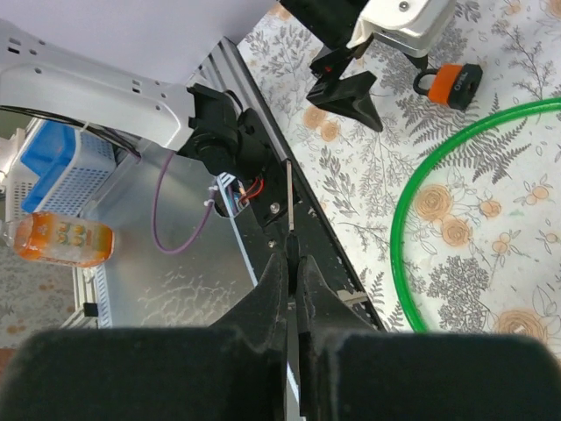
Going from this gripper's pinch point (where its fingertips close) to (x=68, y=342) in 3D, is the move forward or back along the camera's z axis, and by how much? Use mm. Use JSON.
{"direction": "back", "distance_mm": 115}

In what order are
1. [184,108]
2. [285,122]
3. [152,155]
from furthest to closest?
[152,155], [285,122], [184,108]

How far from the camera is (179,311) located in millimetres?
601

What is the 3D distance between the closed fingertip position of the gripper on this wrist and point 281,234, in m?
0.360

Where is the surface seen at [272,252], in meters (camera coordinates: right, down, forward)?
(-0.011, 0.056, 0.511)

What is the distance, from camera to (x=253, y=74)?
0.642 m

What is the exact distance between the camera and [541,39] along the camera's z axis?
1.205ft

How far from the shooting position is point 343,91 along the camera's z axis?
1.038 feet

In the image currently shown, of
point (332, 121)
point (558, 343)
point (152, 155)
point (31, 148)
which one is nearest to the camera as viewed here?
point (558, 343)

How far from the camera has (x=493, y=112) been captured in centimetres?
37.9

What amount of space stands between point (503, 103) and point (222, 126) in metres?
0.308

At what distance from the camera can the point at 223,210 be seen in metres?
0.598

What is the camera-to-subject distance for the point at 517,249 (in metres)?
0.334

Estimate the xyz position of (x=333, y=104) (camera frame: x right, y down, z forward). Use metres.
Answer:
(0.050, -0.099, 0.353)

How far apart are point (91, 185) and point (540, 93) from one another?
2.754 ft

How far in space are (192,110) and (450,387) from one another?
1.456 feet

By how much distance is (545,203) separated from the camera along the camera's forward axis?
33.0 centimetres

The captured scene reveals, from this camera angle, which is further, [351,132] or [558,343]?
[351,132]

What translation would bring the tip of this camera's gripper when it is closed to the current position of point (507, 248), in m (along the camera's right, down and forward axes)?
(0.204, 0.015, 0.191)

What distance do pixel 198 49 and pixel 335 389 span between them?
789 millimetres

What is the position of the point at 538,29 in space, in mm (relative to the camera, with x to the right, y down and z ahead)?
(262, -184, 371)

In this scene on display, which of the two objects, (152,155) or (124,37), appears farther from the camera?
(152,155)

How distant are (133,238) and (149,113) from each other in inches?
15.52

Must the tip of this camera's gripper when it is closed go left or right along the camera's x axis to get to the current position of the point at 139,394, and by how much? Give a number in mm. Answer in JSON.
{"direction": "left", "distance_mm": 17}

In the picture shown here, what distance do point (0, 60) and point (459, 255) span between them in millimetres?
447

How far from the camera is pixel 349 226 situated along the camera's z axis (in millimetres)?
451
